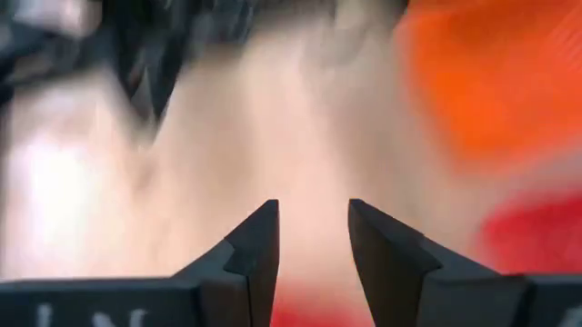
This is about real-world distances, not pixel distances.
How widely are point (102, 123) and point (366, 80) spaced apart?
1.310 ft

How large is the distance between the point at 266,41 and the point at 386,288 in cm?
44.3

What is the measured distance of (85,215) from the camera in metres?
0.397

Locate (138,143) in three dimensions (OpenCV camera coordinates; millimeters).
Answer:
(-220, -28, 424)

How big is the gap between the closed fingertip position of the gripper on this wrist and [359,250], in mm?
21

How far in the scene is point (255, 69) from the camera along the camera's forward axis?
1.447 feet

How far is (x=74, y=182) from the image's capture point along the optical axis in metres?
0.416

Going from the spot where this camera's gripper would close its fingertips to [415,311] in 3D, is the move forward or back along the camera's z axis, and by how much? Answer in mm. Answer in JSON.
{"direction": "back", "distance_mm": 46}

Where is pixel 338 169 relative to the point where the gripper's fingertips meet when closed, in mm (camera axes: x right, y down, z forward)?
(52, -10, 268)

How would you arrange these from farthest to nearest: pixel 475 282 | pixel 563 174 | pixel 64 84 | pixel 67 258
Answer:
pixel 64 84 > pixel 67 258 > pixel 563 174 > pixel 475 282

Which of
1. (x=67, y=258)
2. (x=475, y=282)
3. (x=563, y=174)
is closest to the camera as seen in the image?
(x=475, y=282)

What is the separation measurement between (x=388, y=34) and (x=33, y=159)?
567 mm

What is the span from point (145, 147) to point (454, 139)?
0.420 meters

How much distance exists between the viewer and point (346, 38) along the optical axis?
439 mm

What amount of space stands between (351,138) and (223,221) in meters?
0.198

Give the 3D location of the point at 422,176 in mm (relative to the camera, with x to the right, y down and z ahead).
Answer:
(164, 18, 362)

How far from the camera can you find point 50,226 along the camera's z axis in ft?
1.306

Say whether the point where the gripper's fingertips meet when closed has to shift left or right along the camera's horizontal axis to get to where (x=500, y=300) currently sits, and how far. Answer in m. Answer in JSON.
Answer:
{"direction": "right", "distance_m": 0.019}

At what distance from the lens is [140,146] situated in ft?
1.384

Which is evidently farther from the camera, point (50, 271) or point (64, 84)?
point (64, 84)

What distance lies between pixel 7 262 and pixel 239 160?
0.339m

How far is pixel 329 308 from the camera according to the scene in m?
0.325

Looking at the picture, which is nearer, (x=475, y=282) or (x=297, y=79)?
(x=475, y=282)

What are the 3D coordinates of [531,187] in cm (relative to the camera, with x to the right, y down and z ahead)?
(28.5, 3.0, 34.2)

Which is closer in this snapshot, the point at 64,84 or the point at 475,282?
the point at 475,282

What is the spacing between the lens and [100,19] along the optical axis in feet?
0.768

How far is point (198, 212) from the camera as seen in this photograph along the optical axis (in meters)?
0.380
